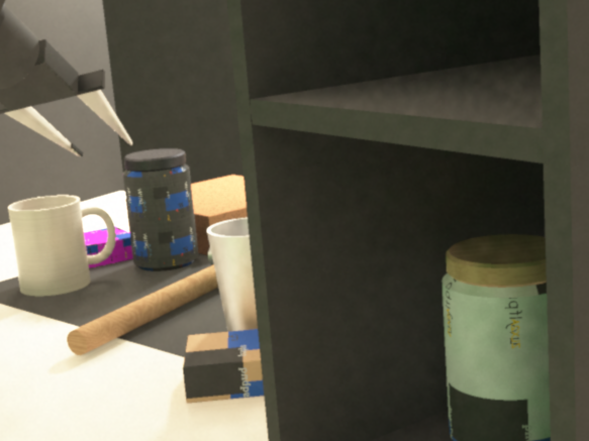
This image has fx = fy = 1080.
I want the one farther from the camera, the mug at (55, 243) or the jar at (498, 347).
The mug is more distant.
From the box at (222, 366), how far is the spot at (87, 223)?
Around 74.8 centimetres, point to point.
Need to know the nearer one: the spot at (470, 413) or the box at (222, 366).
The spot at (470, 413) is closer.
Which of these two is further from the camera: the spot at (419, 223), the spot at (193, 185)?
The more distant is the spot at (193, 185).
